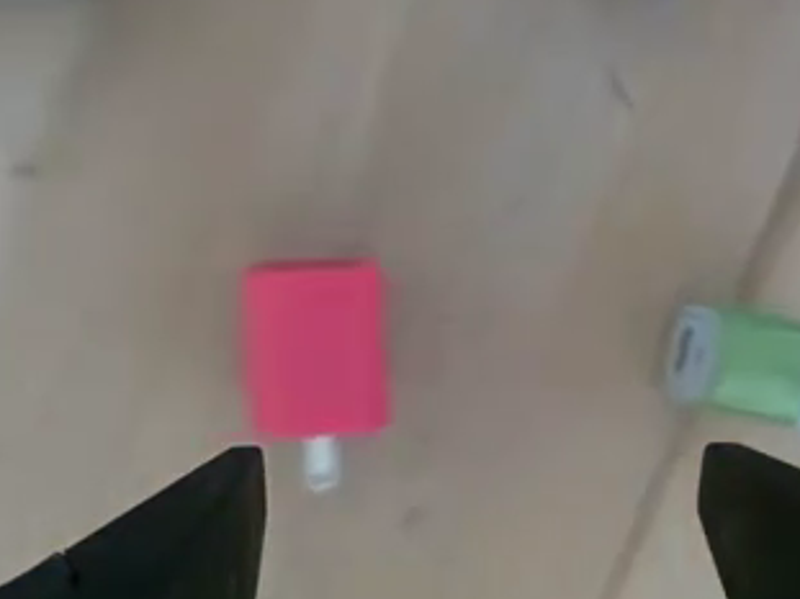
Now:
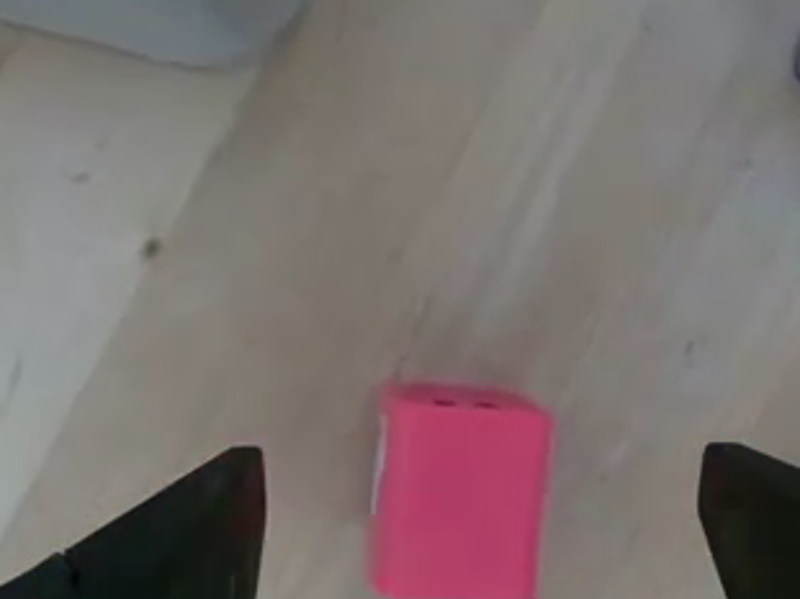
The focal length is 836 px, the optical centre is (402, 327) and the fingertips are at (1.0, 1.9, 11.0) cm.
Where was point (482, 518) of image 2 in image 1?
[330, 359]
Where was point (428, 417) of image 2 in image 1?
[281, 287]
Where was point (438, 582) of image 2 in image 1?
[306, 420]
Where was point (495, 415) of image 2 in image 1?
[341, 277]
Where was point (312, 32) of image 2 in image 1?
out of view
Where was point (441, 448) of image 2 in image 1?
[297, 312]
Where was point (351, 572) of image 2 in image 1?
[236, 421]
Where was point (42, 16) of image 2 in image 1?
out of view
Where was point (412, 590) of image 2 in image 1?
[285, 428]
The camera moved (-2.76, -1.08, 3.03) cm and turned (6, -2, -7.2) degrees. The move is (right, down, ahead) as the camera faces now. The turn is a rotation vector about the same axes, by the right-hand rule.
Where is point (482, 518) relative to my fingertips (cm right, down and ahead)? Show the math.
Match in image 1: (330, 359)
Lens distortion: small
With the camera's turn undone = (330, 359) rotated by (-6, 2, 7.2) degrees = (350, 439)
Disparity in x = 350 - 482 = -132 px
Pixels from centre = 350 - 402 = -52 px
Depth = (focal length × move right - pixels from centre × move ahead) / disparity = (836 × (-2.76) - (-52) × 3.03) / (-132) = (-2307.36 - (-157.56)) / (-132) = -2149.8 / (-132) = 16.3 cm
Right of the camera = (x - centre x) × depth / focal length = (482 - 402) × 16.3 / 836 = 1.6 cm
Down from the camera = (y - centre y) × depth / focal length = (518 - 327) × 16.3 / 836 = 3.7 cm
From the fingertips = (right, down, depth) - fingertips = (1.6, 3.7, 16.3) - (1.0, 1.9, 11.0) = (0.6, 1.8, 5.3) cm
Would the fingertips close on that exact spot? no
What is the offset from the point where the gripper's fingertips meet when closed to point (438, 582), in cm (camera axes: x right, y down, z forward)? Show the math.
Match in image 1: (306, 420)
Lens distortion: small
With the camera's turn undone = (306, 420) rotated by (-6, 2, 7.2) degrees = (317, 498)
Disparity in x = 317 - 438 = -121 px
Pixels from centre = 317 - 402 = -85 px
Depth = (focal length × move right - pixels from centre × move ahead) / disparity = (836 × (-2.76) - (-85) × 3.03) / (-121) = (-2307.36 - (-257.55)) / (-121) = -2049.81 / (-121) = 16.9 cm
Right of the camera = (x - centre x) × depth / focal length = (438 - 402) × 16.9 / 836 = 0.7 cm
Down from the camera = (y - centre y) × depth / focal length = (582 - 327) × 16.9 / 836 = 5.2 cm
From the fingertips = (right, down, depth) - fingertips = (0.7, 5.2, 16.9) - (1.0, 1.9, 11.0) = (-0.3, 3.3, 5.9) cm
Would the fingertips close on that exact spot? no
